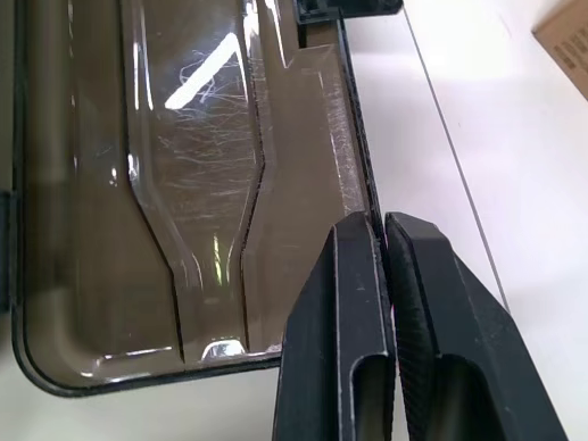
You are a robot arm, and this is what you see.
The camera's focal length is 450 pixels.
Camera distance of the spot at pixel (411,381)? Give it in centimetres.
Approximately 6.9 cm
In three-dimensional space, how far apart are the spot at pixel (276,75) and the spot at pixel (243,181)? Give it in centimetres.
Approximately 3.2 cm
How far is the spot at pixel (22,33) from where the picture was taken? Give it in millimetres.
Approximately 126 mm
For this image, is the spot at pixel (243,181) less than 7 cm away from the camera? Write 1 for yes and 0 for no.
0
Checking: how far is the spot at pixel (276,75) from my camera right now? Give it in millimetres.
Approximately 125 mm
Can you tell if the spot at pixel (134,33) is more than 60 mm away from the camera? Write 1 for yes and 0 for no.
1
